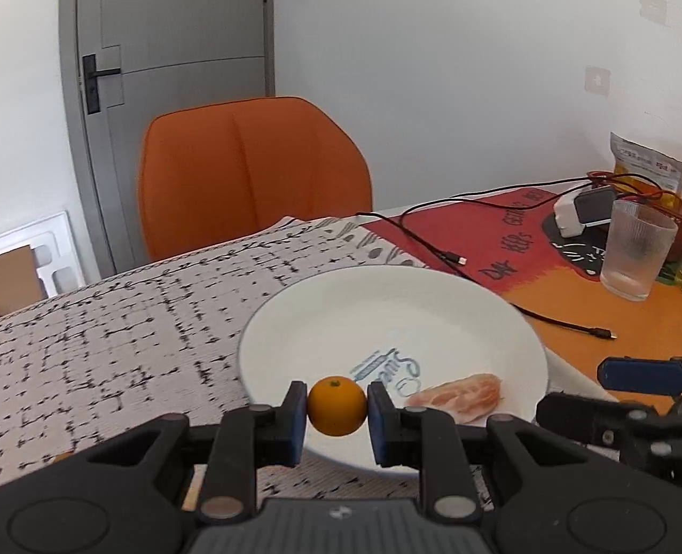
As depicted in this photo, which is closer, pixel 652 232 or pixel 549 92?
pixel 652 232

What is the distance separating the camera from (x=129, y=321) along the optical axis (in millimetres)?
331

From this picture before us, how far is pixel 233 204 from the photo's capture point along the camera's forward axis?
72.8cm

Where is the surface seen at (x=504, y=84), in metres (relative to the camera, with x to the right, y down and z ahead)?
(0.366, -0.437, 0.765)

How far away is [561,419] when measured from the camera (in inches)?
5.27

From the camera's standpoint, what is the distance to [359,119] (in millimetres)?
1234

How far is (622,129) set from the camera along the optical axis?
1.889 feet

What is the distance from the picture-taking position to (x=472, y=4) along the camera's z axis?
74.0cm

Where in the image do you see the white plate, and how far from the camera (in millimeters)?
(344, 304), 326 millimeters

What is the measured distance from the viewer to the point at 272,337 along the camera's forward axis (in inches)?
10.95

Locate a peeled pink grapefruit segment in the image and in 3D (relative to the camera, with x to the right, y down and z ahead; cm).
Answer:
(456, 393), at (7.1, 7.1, 23.1)

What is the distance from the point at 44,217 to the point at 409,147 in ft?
4.548

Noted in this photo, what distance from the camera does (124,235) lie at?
1482 millimetres

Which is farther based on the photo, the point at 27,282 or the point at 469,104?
the point at 27,282

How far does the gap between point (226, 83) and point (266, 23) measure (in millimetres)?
329

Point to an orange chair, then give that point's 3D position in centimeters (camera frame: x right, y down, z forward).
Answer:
(248, 170), at (-18.4, -21.3, 76.0)

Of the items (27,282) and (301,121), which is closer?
(301,121)

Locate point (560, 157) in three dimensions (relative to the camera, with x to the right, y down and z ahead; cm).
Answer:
(46.0, -25.7, 71.9)

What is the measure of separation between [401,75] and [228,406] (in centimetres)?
103.8

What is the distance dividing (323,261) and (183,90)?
136.8 cm

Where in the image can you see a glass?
[637, 250]
